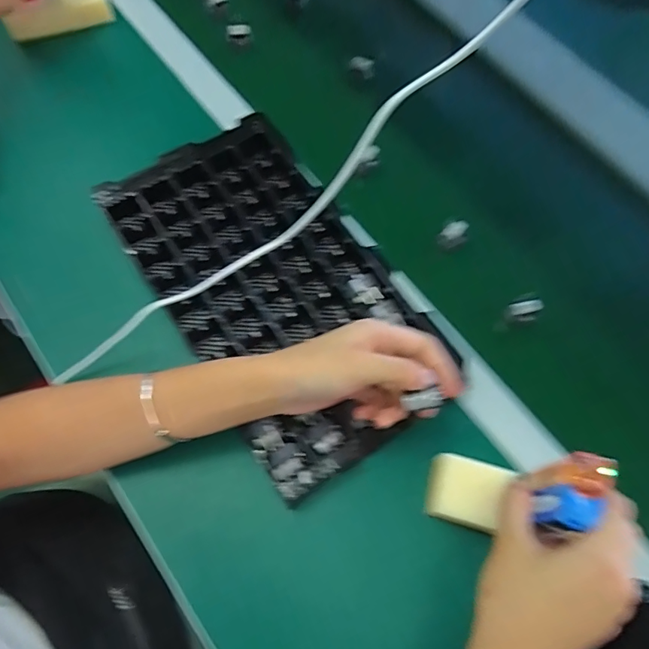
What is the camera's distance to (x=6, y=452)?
321 millimetres

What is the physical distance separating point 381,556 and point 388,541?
0.51 inches

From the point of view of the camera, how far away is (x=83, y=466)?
1.142 feet

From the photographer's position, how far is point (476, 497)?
369mm

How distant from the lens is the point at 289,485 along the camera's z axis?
0.360 m

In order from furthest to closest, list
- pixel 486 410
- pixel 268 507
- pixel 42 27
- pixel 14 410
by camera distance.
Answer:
pixel 42 27
pixel 486 410
pixel 268 507
pixel 14 410

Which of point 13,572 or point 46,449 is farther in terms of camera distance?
point 13,572

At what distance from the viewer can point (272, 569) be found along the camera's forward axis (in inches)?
14.08

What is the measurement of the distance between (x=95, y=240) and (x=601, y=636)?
2.229ft

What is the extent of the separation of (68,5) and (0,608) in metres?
0.654

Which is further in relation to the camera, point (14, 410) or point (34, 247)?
point (34, 247)

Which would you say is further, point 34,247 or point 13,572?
point 34,247

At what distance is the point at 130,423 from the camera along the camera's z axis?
33.0 cm

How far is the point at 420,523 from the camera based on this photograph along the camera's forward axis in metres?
0.380

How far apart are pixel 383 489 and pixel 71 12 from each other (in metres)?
0.652

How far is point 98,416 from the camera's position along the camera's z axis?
32.9 cm

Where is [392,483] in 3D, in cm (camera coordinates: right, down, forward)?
(5.9, 14.0, 39.7)

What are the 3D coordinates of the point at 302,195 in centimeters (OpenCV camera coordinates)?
(-2.4, -12.7, 49.6)

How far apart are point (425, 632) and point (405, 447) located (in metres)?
0.145

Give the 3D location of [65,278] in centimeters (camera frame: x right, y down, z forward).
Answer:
(-36.1, -6.2, 63.8)

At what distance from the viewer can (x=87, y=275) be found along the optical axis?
2.125 ft

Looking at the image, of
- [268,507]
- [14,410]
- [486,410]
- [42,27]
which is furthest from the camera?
[42,27]
